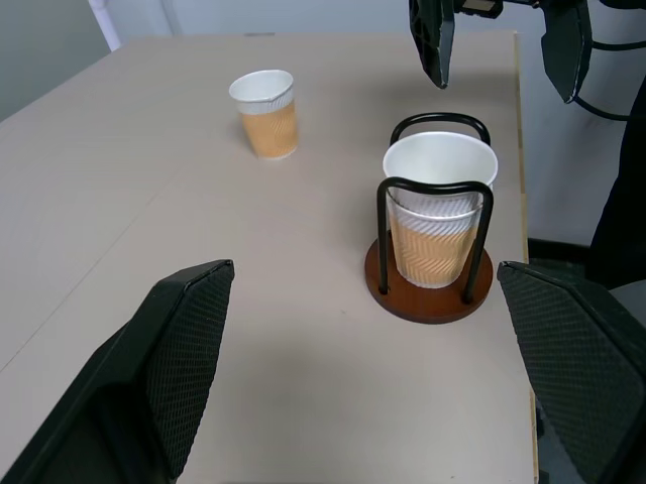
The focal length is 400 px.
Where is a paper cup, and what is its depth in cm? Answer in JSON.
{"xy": [277, 138], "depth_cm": 45.4}
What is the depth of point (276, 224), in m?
0.39
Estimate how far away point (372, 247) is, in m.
0.35
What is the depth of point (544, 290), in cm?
8.3
